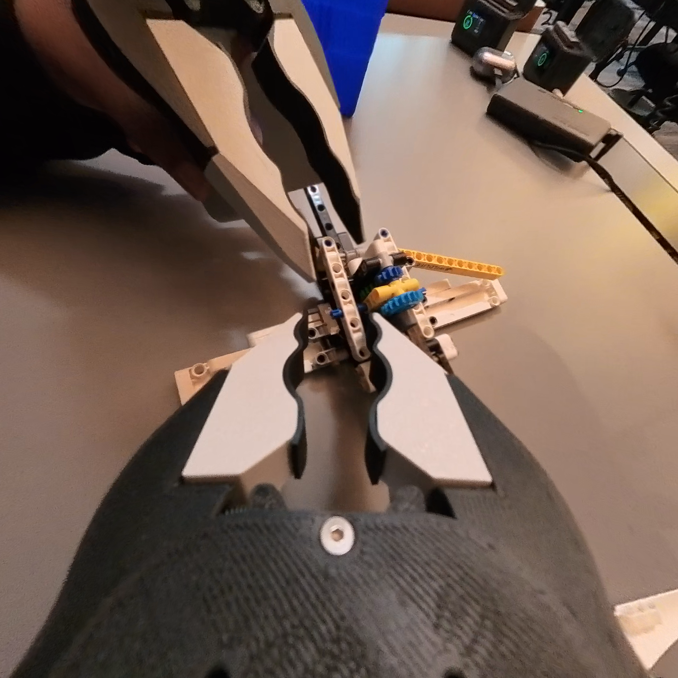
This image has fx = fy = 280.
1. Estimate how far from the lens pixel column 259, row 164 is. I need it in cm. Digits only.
11.6
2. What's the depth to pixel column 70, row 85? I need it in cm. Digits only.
12.9
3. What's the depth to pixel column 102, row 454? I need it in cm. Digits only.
13.9
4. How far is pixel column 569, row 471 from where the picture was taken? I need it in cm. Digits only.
17.9
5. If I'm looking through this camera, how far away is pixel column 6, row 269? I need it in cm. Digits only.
16.8
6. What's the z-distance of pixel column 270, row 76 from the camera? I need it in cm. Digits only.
12.8
